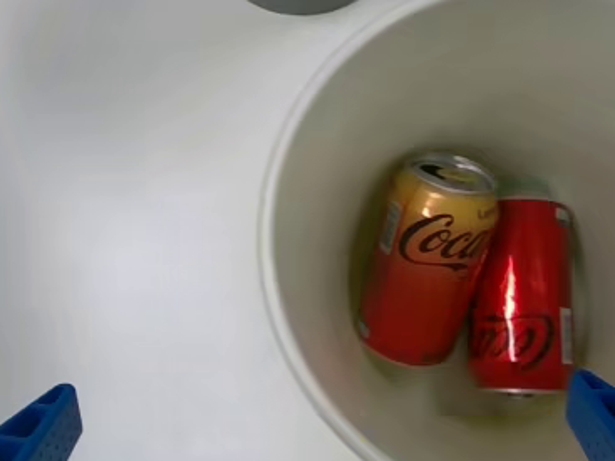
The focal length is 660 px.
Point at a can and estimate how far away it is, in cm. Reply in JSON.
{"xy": [426, 255], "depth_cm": 35.2}
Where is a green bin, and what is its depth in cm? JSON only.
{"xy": [315, 218], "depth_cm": 31.1}
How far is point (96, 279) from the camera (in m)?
0.493
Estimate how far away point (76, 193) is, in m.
0.514
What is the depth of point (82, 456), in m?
0.458
